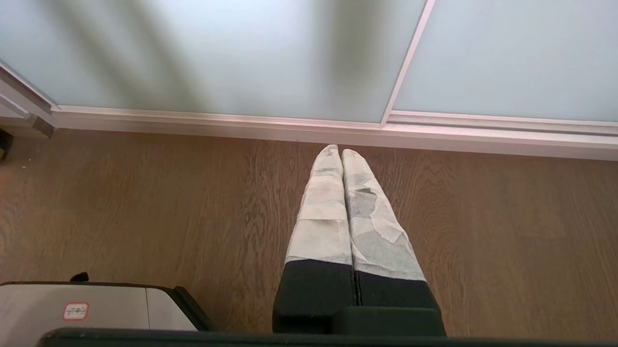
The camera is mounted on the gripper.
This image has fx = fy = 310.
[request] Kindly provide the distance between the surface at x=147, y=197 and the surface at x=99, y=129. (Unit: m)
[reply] 0.254 m
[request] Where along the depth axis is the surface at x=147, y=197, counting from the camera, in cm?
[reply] That's 77.0 cm.
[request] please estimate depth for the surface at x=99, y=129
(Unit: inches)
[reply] About 33.0 in.
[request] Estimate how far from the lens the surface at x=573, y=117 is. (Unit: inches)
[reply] Depth: 26.9 in.
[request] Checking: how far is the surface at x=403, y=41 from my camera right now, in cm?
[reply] It's about 52.2 cm away.
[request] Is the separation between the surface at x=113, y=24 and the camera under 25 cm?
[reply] no
